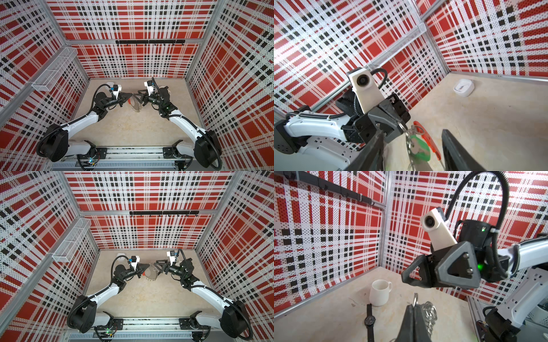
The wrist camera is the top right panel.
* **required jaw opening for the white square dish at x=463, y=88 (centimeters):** 8.9
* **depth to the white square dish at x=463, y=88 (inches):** 20.9
